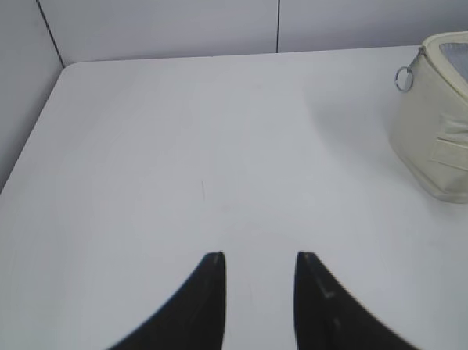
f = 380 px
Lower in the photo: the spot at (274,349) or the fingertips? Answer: the spot at (274,349)
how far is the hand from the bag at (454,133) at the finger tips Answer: 0.349 m
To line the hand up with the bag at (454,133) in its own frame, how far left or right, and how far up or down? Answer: 0.201 m right; 0.026 m down
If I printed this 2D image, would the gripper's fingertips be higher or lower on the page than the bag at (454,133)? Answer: lower
